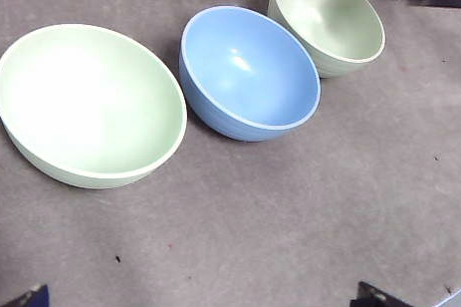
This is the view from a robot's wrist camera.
Should the robot shift its gripper right or left to close the space between the gripper and the blue bowl at (249, 80)? right
Should the gripper translate right or left in the image frame to increase separation from the top green bowl at (92, 108)? right
